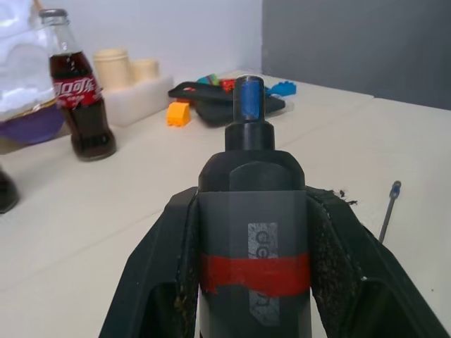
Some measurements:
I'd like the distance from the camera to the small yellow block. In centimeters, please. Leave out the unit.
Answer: 47.9
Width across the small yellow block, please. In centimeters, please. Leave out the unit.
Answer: 3.9
